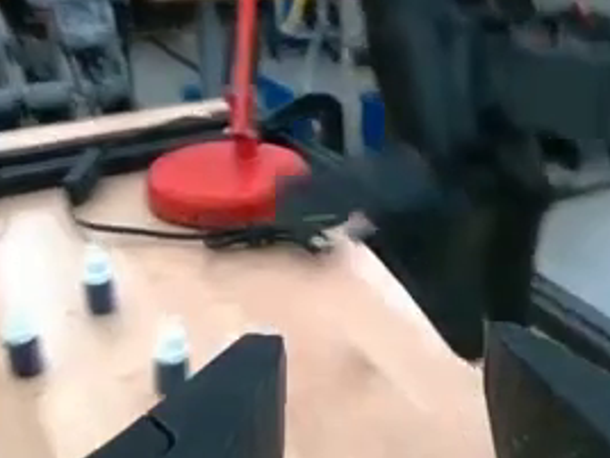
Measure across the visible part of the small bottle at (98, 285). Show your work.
Real span: about 5.0 cm
Opposite edges: (93, 244), (102, 316)
Span in pixels = sqrt((102 - 93)^2 + (316 - 244)^2) = 73 px
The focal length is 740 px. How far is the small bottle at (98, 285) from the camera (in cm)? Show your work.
Depth = focal length * real span / span in pixels = 740 * 5.0 / 73 = 50.7 cm
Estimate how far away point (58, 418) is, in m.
0.406
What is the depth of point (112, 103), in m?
2.387
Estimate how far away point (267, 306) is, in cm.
50.8
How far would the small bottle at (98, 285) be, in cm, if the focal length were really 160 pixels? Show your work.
Depth = focal length * real span / span in pixels = 160 * 5.0 / 73 = 11.0 cm
